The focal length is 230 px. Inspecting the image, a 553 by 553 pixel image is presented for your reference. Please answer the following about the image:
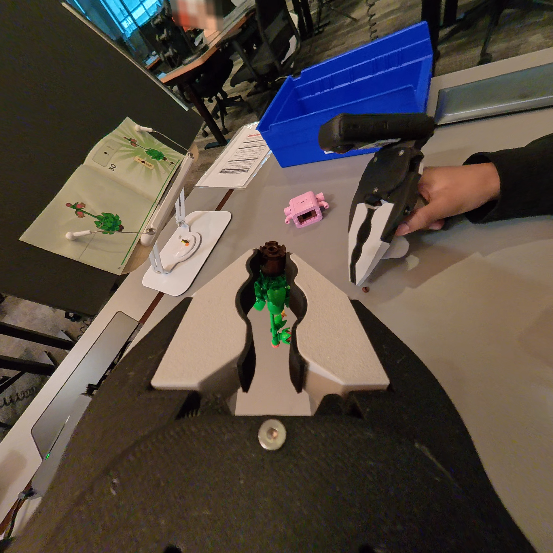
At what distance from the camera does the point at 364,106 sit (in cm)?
37.1

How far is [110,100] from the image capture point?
36.3 cm

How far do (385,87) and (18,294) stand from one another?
71.0 cm

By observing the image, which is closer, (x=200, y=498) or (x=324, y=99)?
(x=200, y=498)

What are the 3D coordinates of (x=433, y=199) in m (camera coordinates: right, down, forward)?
(0.171, -0.084, 0.253)

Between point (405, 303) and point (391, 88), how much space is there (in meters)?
0.494

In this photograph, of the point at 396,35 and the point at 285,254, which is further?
the point at 396,35

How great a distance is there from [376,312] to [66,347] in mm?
2187

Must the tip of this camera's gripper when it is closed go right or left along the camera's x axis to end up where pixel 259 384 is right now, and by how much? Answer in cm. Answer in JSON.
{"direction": "left", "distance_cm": 2.2}

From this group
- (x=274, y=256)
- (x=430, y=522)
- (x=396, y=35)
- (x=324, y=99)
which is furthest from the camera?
(x=324, y=99)

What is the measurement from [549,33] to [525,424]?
2368 millimetres

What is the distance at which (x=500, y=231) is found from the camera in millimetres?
278

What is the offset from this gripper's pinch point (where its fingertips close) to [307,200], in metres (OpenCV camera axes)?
(0.054, -0.116, 0.245)

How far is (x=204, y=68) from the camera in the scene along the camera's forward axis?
6.580ft

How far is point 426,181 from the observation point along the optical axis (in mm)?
257

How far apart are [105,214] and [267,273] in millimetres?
308

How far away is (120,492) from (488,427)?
280 millimetres

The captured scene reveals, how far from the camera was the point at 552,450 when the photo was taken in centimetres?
18.0

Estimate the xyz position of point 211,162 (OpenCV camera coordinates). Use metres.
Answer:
(-0.680, -1.193, 2.418)

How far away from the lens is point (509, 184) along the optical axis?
9.29 inches

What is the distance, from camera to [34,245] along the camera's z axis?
0.266m

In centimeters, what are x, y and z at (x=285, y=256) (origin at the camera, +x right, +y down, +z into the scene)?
(0.6, -1.2, 13.9)

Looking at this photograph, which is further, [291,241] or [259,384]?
[291,241]

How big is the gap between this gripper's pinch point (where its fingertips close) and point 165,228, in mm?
578

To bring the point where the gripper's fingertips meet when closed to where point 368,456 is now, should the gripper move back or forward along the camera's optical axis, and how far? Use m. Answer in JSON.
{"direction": "back", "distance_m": 0.106}

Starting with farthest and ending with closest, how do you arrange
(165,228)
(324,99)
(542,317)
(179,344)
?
(165,228) > (324,99) > (542,317) > (179,344)

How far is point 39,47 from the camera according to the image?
312 millimetres
